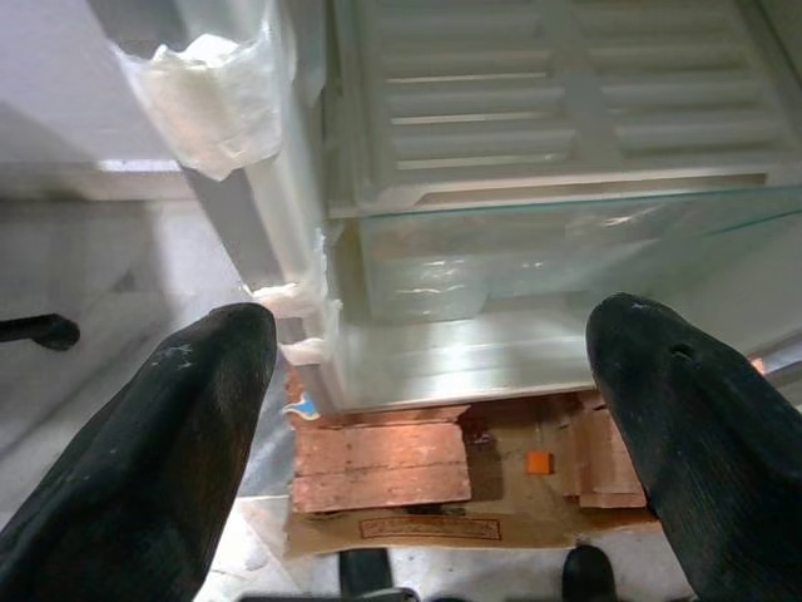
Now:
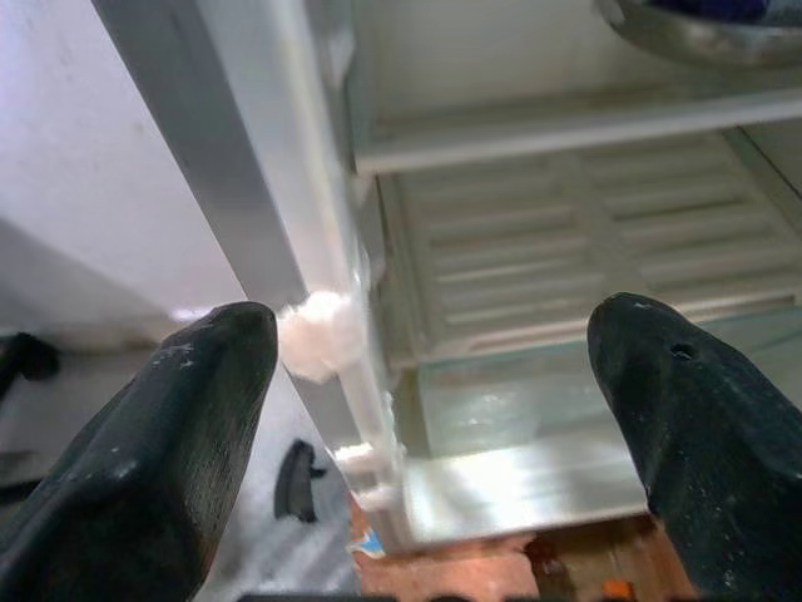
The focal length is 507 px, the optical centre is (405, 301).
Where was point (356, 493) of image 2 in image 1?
[284, 346]
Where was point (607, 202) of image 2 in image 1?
[590, 52]
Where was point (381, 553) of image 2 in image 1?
[315, 415]
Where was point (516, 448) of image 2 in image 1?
[461, 320]
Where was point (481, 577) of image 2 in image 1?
[414, 442]
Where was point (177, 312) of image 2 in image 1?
[106, 162]
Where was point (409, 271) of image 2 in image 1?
[359, 107]
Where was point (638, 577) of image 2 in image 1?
[559, 449]
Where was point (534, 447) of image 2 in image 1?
[479, 320]
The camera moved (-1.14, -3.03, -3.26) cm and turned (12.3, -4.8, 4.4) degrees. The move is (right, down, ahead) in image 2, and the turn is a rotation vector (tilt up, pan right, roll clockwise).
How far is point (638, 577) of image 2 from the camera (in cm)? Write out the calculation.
Match in image 1: (559, 449)
Lens distortion: small
Corrected for the turn = (559, 449) rotated by (-12.3, 4.8, -4.4) degrees = (641, 568)
Shift in y = 568 − 577 = -9 px, too small to triangulate
Depth ≈ 64.6 cm
